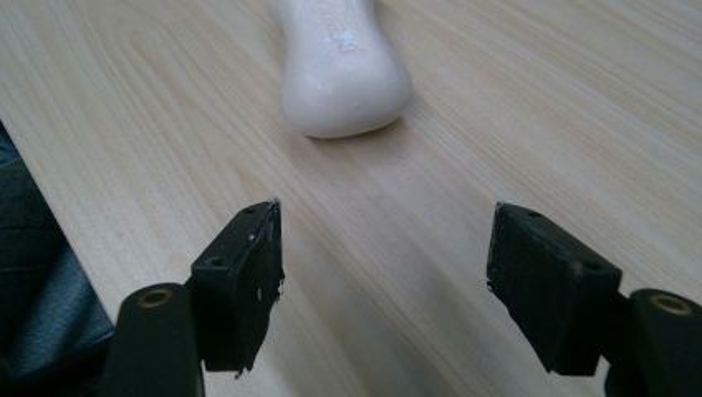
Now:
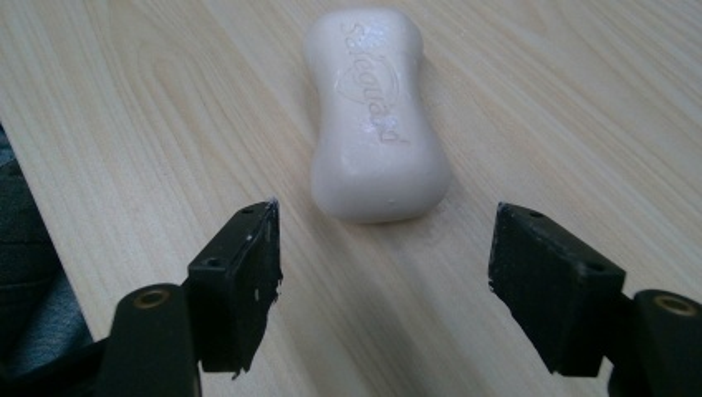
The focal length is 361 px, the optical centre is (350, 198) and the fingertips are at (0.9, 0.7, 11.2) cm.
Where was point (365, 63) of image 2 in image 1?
out of view
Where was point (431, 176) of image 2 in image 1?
[390, 77]
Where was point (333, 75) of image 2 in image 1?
[293, 7]
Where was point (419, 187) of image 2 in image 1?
[381, 88]
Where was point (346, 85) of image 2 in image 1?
[306, 12]
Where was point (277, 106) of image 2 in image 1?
[247, 57]
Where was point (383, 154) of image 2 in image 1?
[343, 61]
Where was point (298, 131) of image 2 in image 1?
[270, 75]
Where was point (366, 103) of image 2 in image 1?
[324, 25]
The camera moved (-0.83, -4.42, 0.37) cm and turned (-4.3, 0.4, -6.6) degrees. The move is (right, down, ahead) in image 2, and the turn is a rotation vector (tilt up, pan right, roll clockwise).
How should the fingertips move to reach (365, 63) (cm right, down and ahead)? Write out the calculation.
In image 1: out of view, so can't triangulate
Estimated depth ≈ 13.5 cm
Right of the camera = (x − centre x) × depth / focal length = (365 − 350) × 13.5 / 361 = 0.6 cm
Down from the camera = (y − centre y) × depth / focal length = (63 − 198) × 13.5 / 361 = -5.0 cm
From the fingertips = (right, down, depth) − fingertips = (0.6, -5.0, 13.5) − (0.9, 0.7, 11.2) = (-0.3, -5.7, 2.3) cm
Between the fingers? no
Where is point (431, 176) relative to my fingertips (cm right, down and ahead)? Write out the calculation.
In image 1: (390, 77)
Lens distortion: small
Corrected for the turn = (390, 77) rotated by (4.3, -0.4, 6.6) degrees = (404, 52)
Disparity in y = 52 − 176 = -124 px
Pixels from centre = 52 − 198 = -146 px
Depth = (focal length × move down − pixels from centre × move ahead) / disparity = (361 × (-4.42) − (-146) × 0.37) / (-124) = (-1595.62 − (-54.02)) / (-124) = -1541.6 / (-124) = 12.4 cm
Right of the camera = (x − centre x) × depth / focal length = (431 − 350) × 12.4 / 361 = 2.8 cm
Down from the camera = (y − centre y) × depth / focal length = (176 − 198) × 12.4 / 361 = -0.8 cm
From the fingertips = (right, down, depth) − fingertips = (2.8, -0.8, 12.4) − (0.9, 0.7, 11.2) = (1.9, -1.5, 1.2) cm
Between the fingers? no
